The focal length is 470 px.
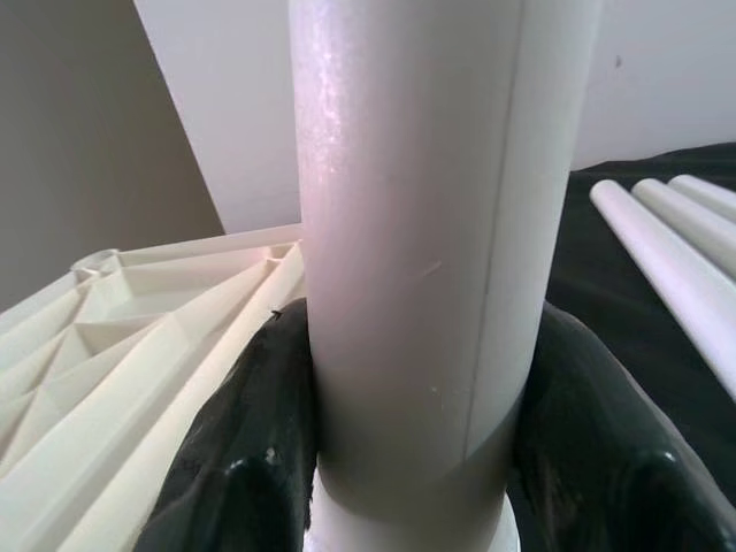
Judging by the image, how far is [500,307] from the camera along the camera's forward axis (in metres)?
0.06

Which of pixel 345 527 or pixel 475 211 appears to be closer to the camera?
pixel 475 211

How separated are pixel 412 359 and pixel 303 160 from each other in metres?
0.03

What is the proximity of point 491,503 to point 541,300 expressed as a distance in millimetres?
36

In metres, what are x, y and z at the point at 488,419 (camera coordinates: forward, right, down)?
(0.066, 0.017, 0.021)

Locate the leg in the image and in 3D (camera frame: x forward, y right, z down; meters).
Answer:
(437, 230), at (0.056, 0.008, -0.005)

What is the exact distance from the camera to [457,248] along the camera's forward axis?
5.7cm

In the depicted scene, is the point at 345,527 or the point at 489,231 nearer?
the point at 489,231

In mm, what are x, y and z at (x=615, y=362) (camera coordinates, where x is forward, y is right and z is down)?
(65, 35, 13)

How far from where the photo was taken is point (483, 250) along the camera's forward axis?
5.7 centimetres

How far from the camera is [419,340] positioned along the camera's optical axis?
0.196ft

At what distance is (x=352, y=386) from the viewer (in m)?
0.07

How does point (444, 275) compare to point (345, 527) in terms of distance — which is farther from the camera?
point (345, 527)

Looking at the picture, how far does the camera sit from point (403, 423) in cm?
6.4

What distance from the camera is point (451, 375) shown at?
2.40 inches

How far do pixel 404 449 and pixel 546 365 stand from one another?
0.02 m

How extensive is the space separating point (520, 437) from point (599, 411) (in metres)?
0.02

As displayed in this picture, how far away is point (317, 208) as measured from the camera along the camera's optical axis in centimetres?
6.2
